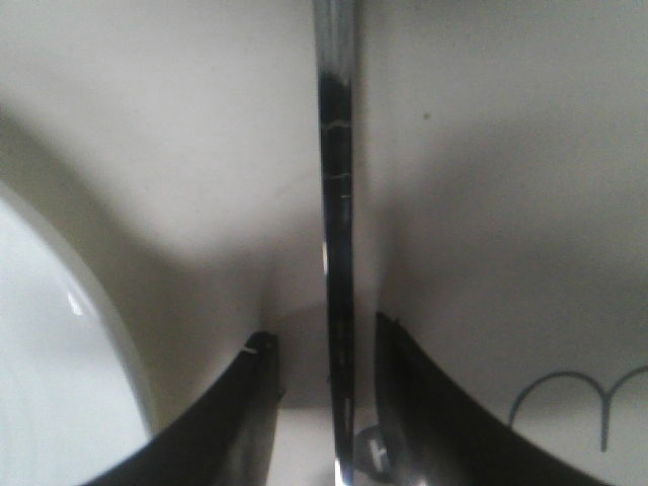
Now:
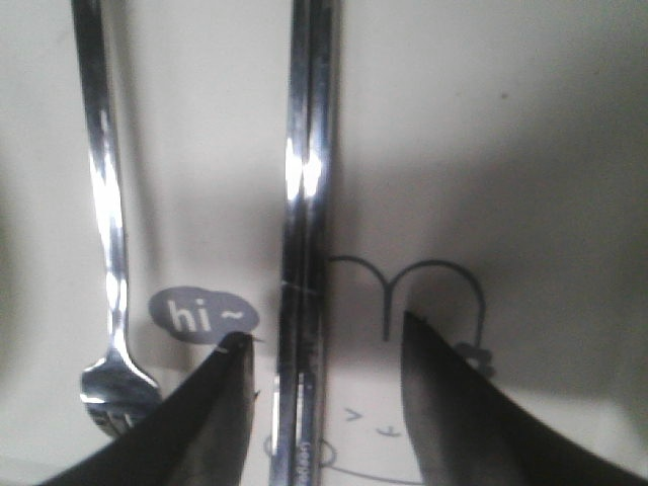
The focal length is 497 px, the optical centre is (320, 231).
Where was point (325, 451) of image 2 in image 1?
out of view
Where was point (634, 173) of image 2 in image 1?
out of view
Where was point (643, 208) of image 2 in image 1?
out of view
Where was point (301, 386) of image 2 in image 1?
out of view
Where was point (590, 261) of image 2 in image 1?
out of view
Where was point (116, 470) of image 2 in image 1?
on the gripper
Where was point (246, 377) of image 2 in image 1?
on the gripper
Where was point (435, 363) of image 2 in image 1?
on the gripper
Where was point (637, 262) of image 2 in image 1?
out of view
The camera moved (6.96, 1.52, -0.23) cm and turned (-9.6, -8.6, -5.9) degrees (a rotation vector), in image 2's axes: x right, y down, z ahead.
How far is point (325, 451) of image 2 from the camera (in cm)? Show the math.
Match in image 1: out of view, so can't triangulate
Depth ≈ 14.7 cm
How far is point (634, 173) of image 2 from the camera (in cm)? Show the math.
Match in image 1: out of view, so can't triangulate
Depth ≈ 10.2 cm
